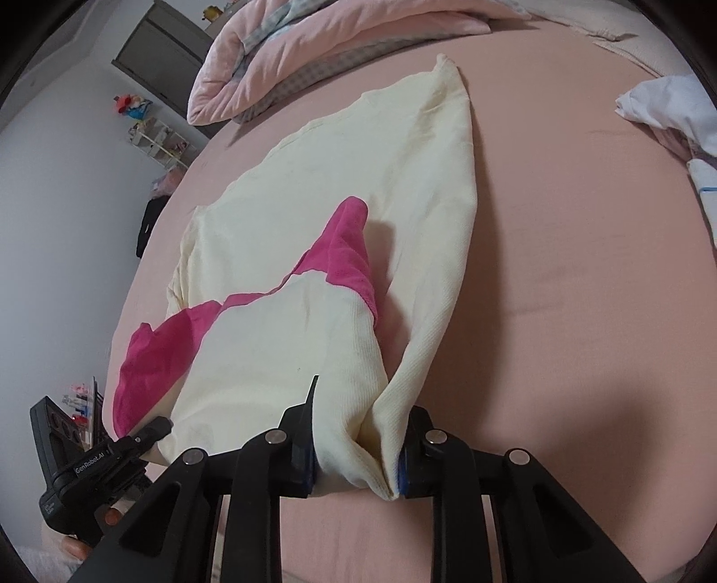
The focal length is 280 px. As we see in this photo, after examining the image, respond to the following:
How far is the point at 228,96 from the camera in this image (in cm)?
53.2

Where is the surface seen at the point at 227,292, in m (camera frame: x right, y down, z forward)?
(-0.155, -0.024, 0.302)

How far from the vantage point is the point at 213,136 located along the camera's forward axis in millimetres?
2174

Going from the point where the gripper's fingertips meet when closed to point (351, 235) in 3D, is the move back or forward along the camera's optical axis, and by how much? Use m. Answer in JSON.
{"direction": "forward", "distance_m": 0.040}

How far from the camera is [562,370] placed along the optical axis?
116 millimetres

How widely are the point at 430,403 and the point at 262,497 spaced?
116 mm

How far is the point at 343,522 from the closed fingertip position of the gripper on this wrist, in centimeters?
9.9

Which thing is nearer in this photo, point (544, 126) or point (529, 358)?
point (529, 358)

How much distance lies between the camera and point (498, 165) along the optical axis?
0.18 meters

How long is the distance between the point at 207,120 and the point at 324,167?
61.6 cm

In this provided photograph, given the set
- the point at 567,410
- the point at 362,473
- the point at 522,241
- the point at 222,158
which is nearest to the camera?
the point at 362,473

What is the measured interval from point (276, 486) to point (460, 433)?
10.7 cm

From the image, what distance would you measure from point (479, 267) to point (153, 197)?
8.229 feet

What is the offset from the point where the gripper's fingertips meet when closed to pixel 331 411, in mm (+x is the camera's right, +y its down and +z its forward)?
(-10, -4, -42)

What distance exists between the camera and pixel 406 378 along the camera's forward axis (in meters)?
0.10

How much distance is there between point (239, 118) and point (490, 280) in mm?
993

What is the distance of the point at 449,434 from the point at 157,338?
10.84 inches

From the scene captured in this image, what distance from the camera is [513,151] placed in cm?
17.9

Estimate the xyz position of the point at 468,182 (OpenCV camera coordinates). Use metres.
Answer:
(0.074, -0.087, 0.160)

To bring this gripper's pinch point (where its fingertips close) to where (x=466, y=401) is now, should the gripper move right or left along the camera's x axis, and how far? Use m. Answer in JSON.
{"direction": "right", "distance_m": 0.058}

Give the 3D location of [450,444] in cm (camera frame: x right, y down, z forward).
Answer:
(2.8, 4.0, 7.3)

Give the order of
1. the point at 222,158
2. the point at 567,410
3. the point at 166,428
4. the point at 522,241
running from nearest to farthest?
the point at 567,410
the point at 522,241
the point at 166,428
the point at 222,158

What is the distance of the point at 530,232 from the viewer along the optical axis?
0.497 feet

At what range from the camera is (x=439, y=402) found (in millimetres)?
146

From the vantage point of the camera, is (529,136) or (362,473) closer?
(362,473)

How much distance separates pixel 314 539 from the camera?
5.56 inches
